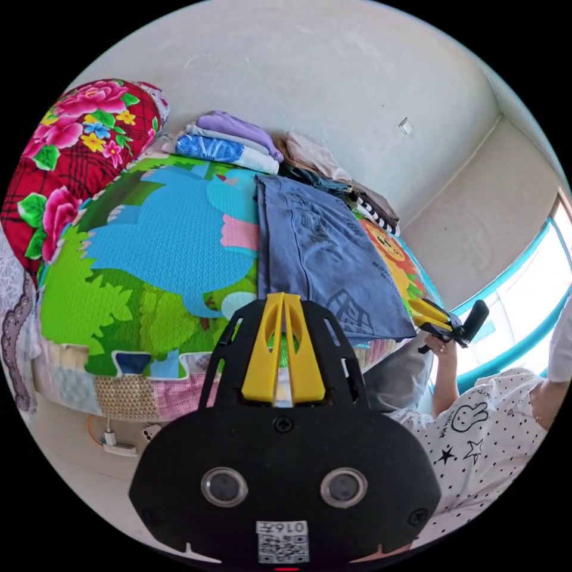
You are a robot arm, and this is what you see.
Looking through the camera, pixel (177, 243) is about twenty-one centimetres away.
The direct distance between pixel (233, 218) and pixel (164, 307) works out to twenty-two centimetres.
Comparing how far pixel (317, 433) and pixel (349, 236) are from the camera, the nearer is pixel (317, 433).
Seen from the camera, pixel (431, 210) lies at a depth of one hundred twenty-eight centimetres.
